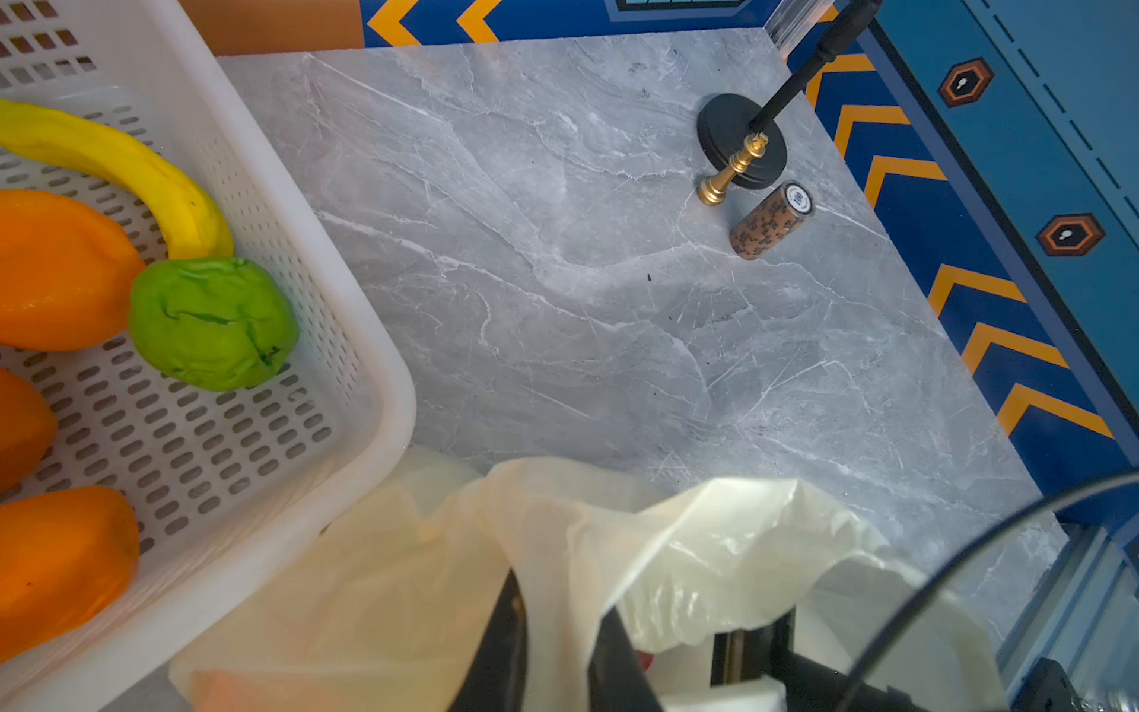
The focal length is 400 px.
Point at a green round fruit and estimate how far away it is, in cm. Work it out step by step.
Pixel: (212, 324)
Opposite edges: (212, 257), (215, 391)
Apparent size = √((215 - 212)² + (391 - 257)²) = 134 px
Actual size ≈ 6.5 cm
Depth = focal length × actual size / apparent size = 400 × 6.5 / 134 = 19.4 cm
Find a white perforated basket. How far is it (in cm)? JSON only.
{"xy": [369, 369], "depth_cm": 18.3}
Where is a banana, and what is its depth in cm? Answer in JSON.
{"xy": [123, 161], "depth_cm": 22.9}
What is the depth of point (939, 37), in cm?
47.7
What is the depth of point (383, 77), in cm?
34.9
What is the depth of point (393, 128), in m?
0.34
